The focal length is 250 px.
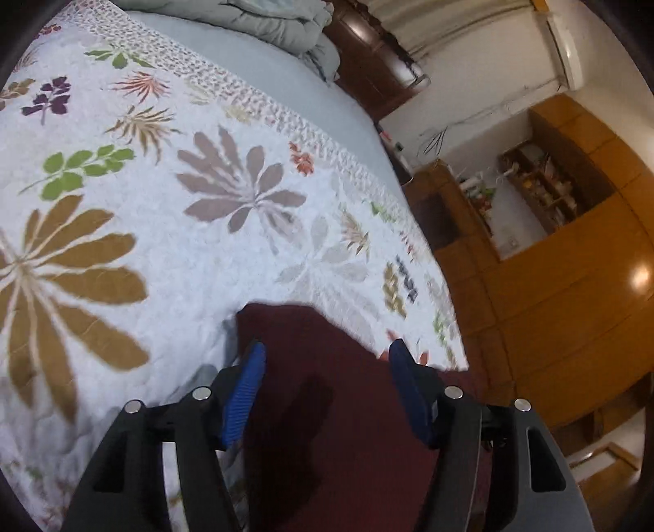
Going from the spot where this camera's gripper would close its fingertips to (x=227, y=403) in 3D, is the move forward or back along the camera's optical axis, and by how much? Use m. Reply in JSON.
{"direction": "back", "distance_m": 0.059}

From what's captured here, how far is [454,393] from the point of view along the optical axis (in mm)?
72

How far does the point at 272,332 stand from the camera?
0.548 feet

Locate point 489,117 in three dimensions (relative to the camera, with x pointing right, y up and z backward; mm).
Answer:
(1454, 1436, -1551)

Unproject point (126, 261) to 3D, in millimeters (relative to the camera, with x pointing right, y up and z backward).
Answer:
(-120, 10, -116)

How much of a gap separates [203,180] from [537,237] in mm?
2465

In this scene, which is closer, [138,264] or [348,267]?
[138,264]

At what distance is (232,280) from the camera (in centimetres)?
17.4

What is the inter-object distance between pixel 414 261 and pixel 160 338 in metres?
0.490

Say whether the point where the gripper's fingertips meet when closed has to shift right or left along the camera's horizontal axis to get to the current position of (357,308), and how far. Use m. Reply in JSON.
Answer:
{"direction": "right", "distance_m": 0.034}

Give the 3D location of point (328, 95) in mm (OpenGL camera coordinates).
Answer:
(6, 746, -828)

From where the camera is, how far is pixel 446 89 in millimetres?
1371

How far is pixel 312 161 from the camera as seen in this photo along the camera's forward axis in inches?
15.13

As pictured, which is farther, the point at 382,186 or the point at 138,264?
the point at 382,186

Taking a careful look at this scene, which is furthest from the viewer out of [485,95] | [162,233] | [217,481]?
[485,95]

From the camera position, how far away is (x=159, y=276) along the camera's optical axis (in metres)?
0.131

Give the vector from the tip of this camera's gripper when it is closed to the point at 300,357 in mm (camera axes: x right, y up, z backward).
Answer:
(-18, -20, -37)

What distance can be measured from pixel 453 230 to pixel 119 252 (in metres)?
1.927

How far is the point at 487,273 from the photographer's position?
138.4 cm

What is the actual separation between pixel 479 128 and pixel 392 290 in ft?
7.475

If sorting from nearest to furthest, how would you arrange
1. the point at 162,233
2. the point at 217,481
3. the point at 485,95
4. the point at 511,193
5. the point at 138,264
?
the point at 217,481
the point at 138,264
the point at 162,233
the point at 485,95
the point at 511,193

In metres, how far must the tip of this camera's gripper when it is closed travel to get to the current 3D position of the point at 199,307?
0.083

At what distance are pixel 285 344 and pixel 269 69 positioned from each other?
29.18 inches

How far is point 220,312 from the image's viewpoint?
0.155 metres

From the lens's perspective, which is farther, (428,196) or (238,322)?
(428,196)

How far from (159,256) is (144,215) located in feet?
0.115

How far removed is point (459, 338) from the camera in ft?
1.860
